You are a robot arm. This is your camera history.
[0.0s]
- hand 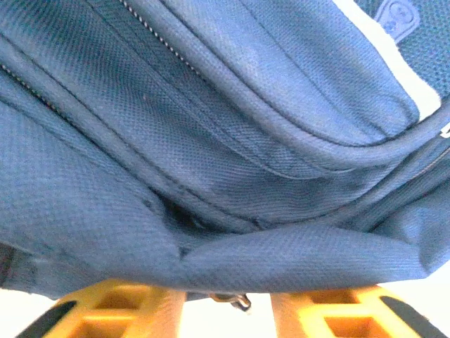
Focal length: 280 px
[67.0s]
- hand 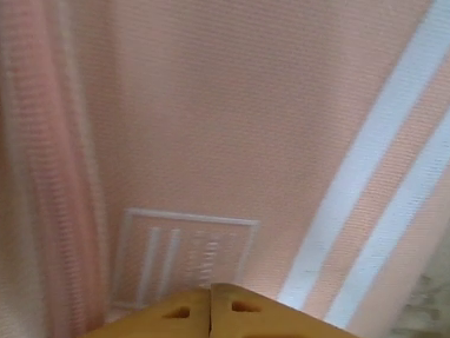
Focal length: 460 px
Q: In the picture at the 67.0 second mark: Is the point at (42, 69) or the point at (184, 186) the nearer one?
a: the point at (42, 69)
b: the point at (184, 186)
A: a
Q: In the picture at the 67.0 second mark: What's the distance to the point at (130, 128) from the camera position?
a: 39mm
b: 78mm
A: b
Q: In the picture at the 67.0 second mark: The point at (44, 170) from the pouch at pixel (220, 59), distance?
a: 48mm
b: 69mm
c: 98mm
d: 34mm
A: d
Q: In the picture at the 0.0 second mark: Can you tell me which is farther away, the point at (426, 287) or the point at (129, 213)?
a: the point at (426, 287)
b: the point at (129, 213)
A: a
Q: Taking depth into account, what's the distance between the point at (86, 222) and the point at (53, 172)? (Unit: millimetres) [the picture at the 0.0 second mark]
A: 14mm
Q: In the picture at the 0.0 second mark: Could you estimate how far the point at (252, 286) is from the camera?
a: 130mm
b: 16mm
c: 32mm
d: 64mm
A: d
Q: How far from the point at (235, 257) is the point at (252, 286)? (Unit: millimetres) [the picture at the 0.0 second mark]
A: 8mm
